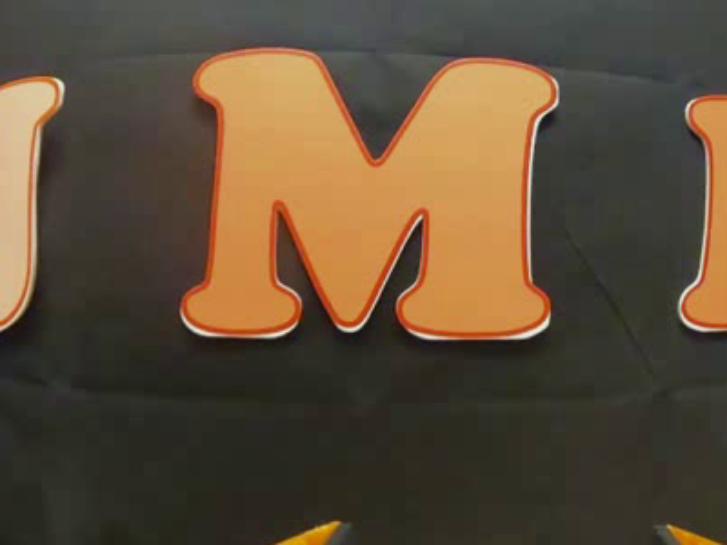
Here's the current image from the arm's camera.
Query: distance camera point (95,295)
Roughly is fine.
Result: Depth: 22in.
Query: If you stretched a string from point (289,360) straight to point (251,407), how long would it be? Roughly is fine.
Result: Around 3in, point to point.
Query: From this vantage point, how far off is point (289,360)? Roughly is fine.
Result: It's roughly 22in from the lens.
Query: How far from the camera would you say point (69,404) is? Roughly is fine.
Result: The camera is 22in from point (69,404).
